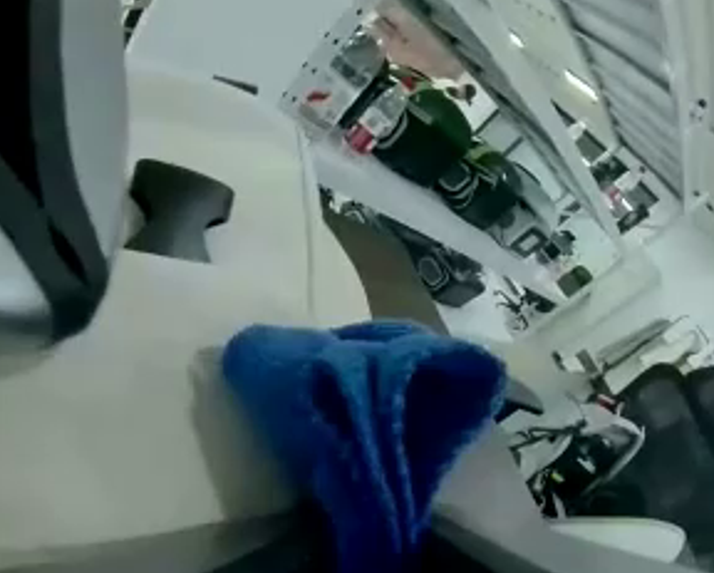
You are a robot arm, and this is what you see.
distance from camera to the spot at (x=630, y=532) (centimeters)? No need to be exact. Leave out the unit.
49

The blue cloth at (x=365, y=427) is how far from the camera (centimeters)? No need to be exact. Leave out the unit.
8

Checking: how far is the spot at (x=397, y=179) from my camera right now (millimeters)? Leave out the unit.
1055

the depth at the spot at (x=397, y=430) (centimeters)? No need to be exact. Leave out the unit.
8

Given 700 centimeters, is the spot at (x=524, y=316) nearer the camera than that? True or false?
true

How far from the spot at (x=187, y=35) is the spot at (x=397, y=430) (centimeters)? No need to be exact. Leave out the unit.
53

